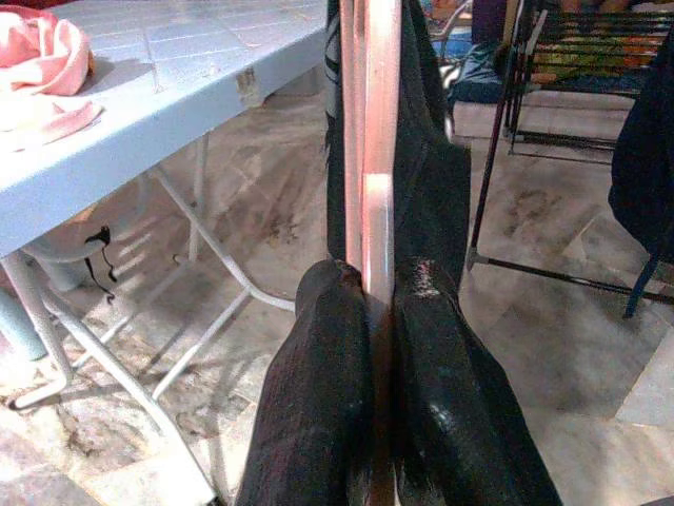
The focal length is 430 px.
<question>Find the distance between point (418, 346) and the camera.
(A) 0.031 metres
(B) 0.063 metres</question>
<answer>(B) 0.063 metres</answer>
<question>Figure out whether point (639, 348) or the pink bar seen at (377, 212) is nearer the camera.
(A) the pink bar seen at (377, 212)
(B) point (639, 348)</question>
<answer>(A) the pink bar seen at (377, 212)</answer>
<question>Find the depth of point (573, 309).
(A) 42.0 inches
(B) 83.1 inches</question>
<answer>(A) 42.0 inches</answer>
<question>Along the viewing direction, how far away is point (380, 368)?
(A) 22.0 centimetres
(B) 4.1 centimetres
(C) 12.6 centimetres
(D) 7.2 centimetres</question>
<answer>(D) 7.2 centimetres</answer>
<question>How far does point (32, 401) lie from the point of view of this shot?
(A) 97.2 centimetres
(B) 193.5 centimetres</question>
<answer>(A) 97.2 centimetres</answer>
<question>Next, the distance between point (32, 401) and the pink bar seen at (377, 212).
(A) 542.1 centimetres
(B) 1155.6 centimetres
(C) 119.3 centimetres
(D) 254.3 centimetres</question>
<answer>(C) 119.3 centimetres</answer>
